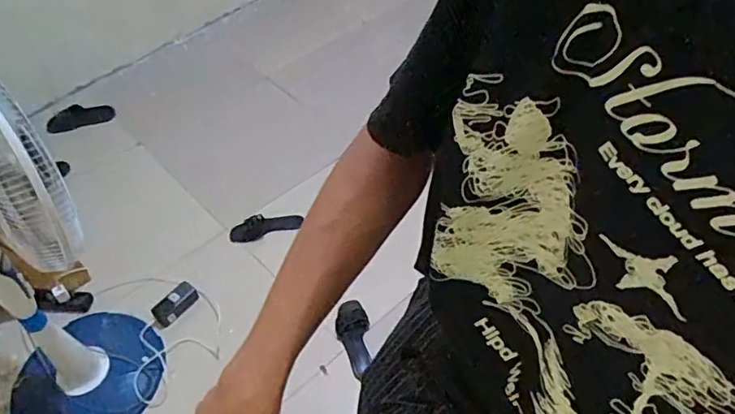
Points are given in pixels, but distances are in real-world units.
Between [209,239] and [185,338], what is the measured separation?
35.8cm

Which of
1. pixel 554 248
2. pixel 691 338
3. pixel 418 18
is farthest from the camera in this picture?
pixel 418 18

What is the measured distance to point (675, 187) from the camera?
0.749 ft

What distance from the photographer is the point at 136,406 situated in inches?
56.80

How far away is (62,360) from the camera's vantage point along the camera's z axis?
58.00 inches

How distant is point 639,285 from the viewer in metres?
0.280

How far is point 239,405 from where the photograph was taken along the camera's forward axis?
390 millimetres

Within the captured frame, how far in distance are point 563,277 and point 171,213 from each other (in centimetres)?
172.1

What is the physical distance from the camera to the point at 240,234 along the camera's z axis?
183.2 centimetres

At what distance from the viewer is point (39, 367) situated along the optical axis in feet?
4.848

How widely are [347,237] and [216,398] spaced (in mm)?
150

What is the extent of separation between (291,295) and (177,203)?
1.607 m

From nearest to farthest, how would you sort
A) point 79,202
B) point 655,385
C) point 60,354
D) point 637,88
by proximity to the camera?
point 637,88
point 655,385
point 60,354
point 79,202

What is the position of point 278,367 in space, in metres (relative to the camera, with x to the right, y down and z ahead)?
(-0.065, 0.118, 0.405)

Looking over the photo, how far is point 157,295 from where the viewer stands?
67.32 inches

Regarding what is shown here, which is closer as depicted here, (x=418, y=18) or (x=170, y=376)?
(x=170, y=376)

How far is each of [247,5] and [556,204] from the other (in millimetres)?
2647

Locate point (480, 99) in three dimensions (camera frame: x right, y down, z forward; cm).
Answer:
(6.4, -6.1, 31.5)

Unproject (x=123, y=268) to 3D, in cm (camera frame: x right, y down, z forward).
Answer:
(-73.5, 18.5, 166.5)

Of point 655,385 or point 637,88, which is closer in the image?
point 637,88

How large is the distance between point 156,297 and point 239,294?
0.257m

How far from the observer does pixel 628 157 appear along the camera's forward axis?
246 mm
